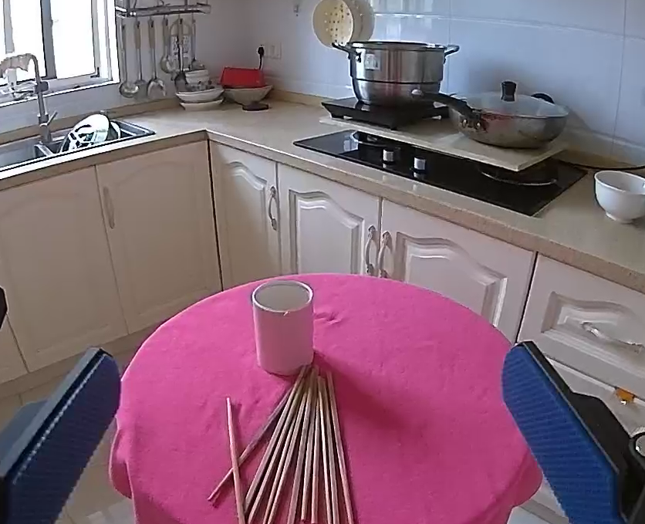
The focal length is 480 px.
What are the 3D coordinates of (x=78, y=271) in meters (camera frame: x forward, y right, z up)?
(1.455, -0.818, -0.046)

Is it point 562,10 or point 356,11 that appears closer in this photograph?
point 562,10

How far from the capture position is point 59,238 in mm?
1367

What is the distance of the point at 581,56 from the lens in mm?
1110

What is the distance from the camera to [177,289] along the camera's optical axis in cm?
178.2

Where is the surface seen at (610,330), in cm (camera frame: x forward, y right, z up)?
(77.8, 54.3, -14.2)

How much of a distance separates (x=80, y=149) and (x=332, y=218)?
2.849 feet

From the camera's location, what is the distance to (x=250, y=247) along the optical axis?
166.2cm

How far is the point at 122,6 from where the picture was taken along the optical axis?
1.70 metres

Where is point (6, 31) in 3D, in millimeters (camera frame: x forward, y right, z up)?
(1477, -1313, 920)

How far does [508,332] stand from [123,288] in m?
1.28

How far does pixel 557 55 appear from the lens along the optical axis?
1167mm

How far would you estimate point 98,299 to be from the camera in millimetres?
1549

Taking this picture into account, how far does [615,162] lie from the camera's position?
3.784 ft

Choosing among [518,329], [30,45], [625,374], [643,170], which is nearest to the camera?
[625,374]

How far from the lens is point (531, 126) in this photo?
992 millimetres

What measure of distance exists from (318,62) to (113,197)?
3.399ft

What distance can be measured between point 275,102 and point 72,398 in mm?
2111

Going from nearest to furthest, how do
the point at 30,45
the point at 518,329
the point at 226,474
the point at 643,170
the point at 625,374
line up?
the point at 226,474, the point at 625,374, the point at 518,329, the point at 643,170, the point at 30,45

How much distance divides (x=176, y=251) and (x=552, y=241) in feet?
4.34

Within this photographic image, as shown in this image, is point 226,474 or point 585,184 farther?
point 585,184

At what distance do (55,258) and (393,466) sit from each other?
4.303ft

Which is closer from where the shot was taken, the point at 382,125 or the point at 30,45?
the point at 382,125
